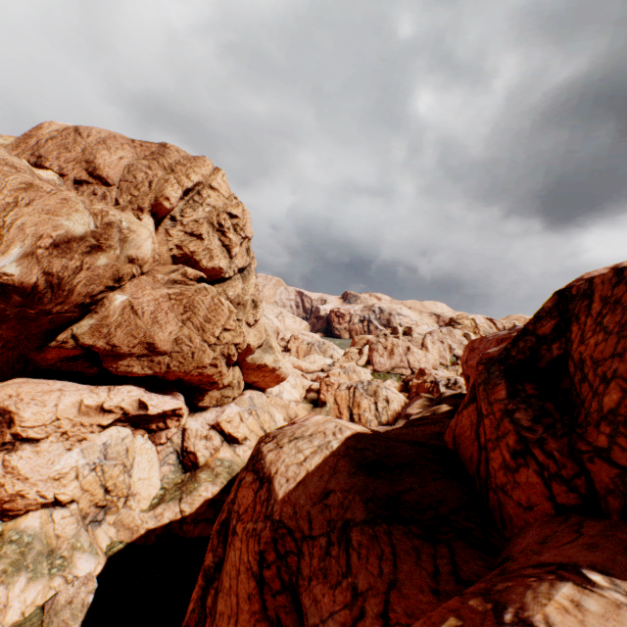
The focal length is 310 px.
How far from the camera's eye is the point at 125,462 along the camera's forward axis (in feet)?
80.9

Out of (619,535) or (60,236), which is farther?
(60,236)

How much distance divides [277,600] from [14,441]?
19818mm

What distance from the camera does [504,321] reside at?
68000 millimetres

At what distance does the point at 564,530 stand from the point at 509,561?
145 cm

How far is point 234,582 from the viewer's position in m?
11.4

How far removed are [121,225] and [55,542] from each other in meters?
21.6

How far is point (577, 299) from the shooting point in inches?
359

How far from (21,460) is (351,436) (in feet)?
67.5

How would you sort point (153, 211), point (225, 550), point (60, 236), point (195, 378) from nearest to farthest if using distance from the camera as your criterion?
point (225, 550)
point (60, 236)
point (153, 211)
point (195, 378)

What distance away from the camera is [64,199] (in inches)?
758

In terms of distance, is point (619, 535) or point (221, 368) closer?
point (619, 535)

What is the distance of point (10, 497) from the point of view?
61.1ft

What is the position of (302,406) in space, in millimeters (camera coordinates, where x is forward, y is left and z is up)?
(43750, 1572, -12920)

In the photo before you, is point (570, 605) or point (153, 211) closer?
point (570, 605)

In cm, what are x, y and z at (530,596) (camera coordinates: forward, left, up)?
(461, -319, -416)

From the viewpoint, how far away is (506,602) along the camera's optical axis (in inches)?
185

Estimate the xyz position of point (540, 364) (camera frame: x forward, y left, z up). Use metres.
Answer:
(9.75, -7.05, -1.60)

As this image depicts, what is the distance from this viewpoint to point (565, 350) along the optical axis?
9242mm

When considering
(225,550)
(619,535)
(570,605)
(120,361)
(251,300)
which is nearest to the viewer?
(570,605)

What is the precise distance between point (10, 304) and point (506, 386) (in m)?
24.3

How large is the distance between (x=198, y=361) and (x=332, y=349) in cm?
5267

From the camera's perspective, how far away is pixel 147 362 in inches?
1024
